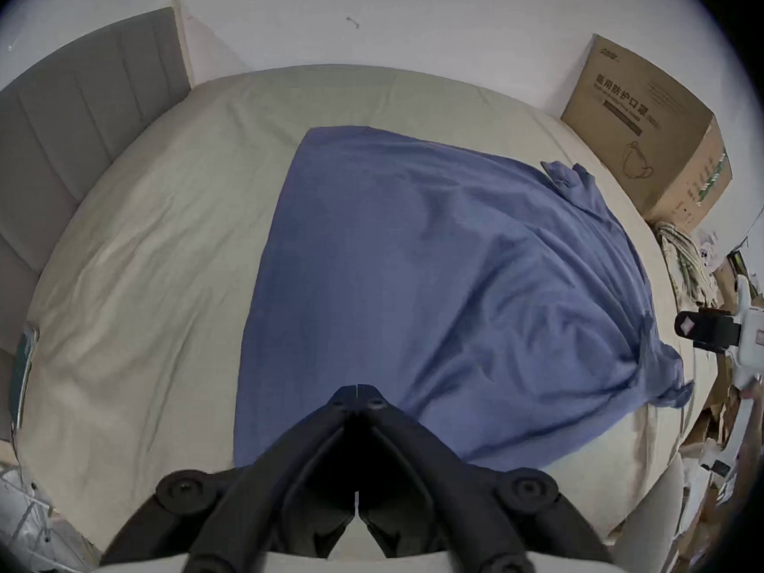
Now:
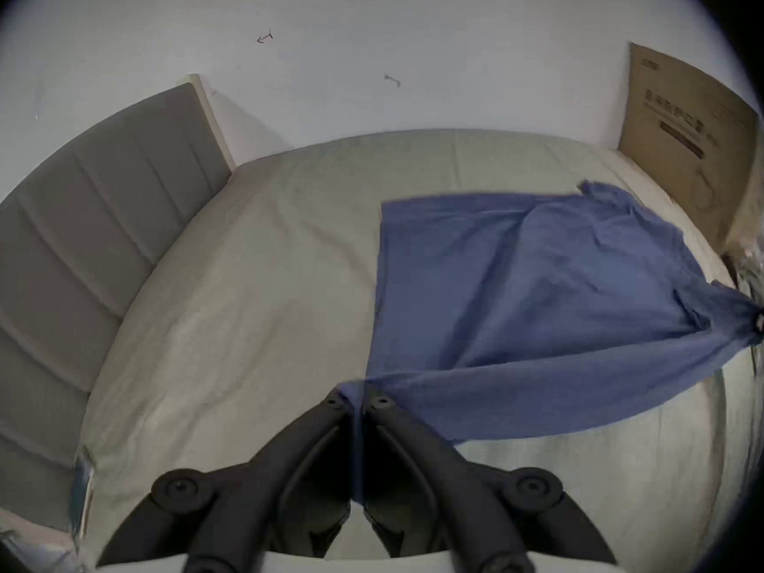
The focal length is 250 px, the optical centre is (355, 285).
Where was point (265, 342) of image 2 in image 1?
[211, 180]
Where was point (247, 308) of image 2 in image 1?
[199, 165]
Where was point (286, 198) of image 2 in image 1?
[241, 102]
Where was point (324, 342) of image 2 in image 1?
[258, 176]
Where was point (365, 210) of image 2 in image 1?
[306, 108]
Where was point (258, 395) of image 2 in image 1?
[200, 212]
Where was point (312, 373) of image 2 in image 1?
[246, 193]
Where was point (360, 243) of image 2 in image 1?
[297, 125]
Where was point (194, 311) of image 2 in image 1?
[151, 176]
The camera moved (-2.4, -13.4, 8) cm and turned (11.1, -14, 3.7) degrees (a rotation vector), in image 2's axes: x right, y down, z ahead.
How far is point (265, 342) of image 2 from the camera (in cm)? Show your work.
In image 1: (211, 180)
Lens distortion: too large to triangulate
Estimated depth: about 26.4 cm
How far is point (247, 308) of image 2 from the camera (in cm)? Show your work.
In image 1: (199, 165)
Lens distortion: too large to triangulate
Estimated depth: about 30.2 cm
